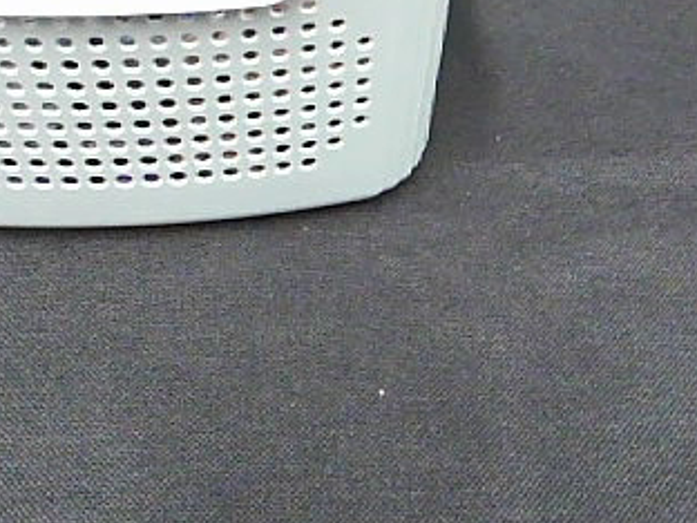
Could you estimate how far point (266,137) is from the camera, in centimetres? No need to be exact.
approximately 43 centimetres
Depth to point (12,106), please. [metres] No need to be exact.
approximately 0.40 metres
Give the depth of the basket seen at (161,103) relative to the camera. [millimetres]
approximately 403 millimetres
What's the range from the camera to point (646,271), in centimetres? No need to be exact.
approximately 45 centimetres
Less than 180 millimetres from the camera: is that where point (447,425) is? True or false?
false
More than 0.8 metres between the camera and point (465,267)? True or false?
false
